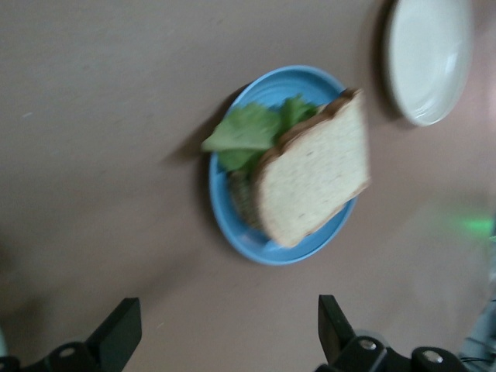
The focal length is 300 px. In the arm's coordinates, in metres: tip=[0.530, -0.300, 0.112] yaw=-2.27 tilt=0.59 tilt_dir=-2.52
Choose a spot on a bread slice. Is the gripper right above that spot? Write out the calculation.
Bread slice: at (307, 176)
Spot straight below the gripper: (164, 235)
Gap right in the image ≈ 0.120 m
Gap up in the image ≈ 0.046 m
Image right, in the arm's axes = (cos(yaw), sin(yaw)) = (cos(-2.27), sin(-2.27)) = (-0.644, -0.765)
Image up, in the arm's axes = (-sin(yaw), cos(yaw)) = (0.765, -0.644)
Move = gap right * image right + gap up * image up = 0.120 * (-0.644, -0.765) + 0.046 * (0.765, -0.644) = (-0.042, -0.121) m
New position = tip + move = (0.530, -0.300) + (-0.042, -0.121) = (0.488, -0.421) m
Distance to move = sqrt((-0.042)^2 + (-0.121)^2) = 0.128 m
Lined up (within 0.02 m)? 0.128 >= 0.02, so no
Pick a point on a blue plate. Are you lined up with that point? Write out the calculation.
Blue plate: at (283, 83)
Spot straight below the gripper: (164, 235)
Gap right in the image ≈ 0.128 m
Gap up in the image ≈ 0.132 m
Image right, in the arm's axes = (cos(yaw), sin(yaw)) = (cos(-2.27), sin(-2.27)) = (-0.644, -0.765)
Image up, in the arm's axes = (-sin(yaw), cos(yaw)) = (0.765, -0.644)
Move = gap right * image right + gap up * image up = 0.128 * (-0.644, -0.765) + 0.132 * (0.765, -0.644) = (0.019, -0.183) m
New position = tip + move = (0.530, -0.300) + (0.019, -0.183) = (0.549, -0.483) m
Distance to move = sqrt(0.019^2 + (-0.183)^2) = 0.184 m
Lined up (within 0.02 m)? 0.184 >= 0.02, so no
